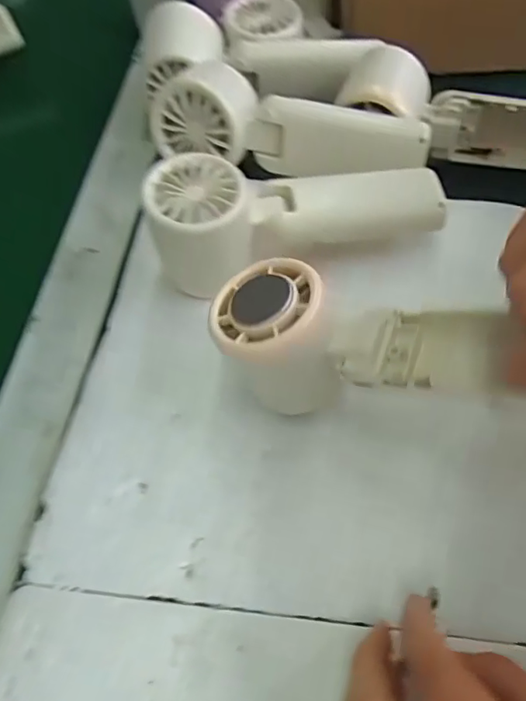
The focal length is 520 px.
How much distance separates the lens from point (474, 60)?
428mm

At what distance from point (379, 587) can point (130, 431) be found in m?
0.150

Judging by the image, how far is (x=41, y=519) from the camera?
0.260 metres

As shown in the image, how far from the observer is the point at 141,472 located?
0.269m

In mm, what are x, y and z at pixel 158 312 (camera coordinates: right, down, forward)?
(-57, -17, 325)

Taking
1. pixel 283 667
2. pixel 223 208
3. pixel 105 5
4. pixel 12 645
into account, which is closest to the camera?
pixel 283 667

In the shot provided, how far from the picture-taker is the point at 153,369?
299 millimetres

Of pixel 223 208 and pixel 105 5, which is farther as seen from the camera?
pixel 105 5

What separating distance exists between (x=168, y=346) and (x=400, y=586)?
18.0 centimetres

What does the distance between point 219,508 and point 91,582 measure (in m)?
0.067

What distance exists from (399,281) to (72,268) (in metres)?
0.204

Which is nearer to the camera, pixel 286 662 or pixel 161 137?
pixel 286 662

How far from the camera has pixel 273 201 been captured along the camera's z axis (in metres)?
0.316

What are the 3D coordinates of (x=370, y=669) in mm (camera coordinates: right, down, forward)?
(38, 116, 167)

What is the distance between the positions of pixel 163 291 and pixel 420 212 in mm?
157

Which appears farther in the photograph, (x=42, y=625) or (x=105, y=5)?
(x=105, y=5)

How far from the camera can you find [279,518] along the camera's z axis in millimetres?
248

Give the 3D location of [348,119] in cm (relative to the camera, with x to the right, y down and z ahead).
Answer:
(5.6, -13.4, 34.8)

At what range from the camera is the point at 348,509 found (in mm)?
249

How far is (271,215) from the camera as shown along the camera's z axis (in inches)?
12.18

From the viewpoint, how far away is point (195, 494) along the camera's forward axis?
26.0cm

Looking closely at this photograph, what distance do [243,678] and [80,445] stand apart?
0.143 meters

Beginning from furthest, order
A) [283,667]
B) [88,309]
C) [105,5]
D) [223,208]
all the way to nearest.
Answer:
[105,5]
[88,309]
[223,208]
[283,667]
